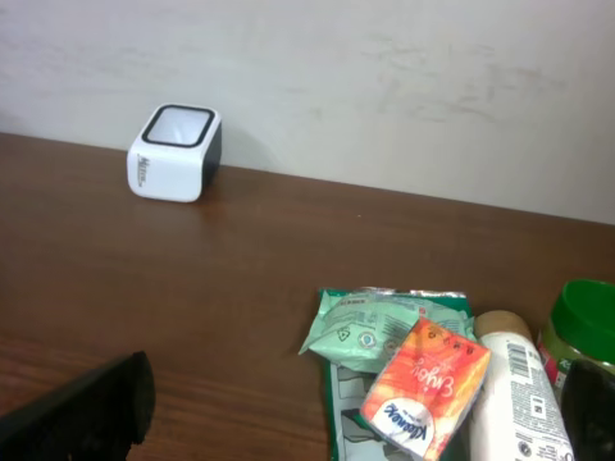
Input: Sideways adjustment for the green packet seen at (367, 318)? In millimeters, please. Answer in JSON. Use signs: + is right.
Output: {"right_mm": 14}
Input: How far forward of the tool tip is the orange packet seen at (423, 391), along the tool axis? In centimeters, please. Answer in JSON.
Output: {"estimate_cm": 11.3}
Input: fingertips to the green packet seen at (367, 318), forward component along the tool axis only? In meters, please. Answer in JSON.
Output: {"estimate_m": 0.185}
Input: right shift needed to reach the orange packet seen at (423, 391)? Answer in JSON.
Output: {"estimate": true}
